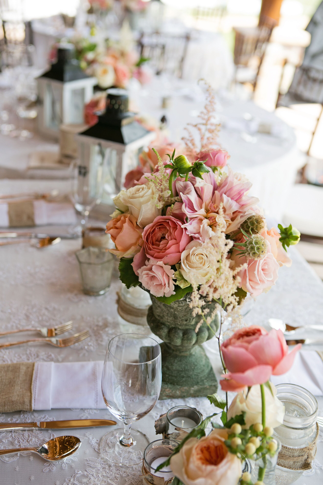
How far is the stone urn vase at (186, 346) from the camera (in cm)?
84.1
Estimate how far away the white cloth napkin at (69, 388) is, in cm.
81.6
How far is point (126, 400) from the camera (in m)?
0.67
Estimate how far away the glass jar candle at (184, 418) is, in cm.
67.3
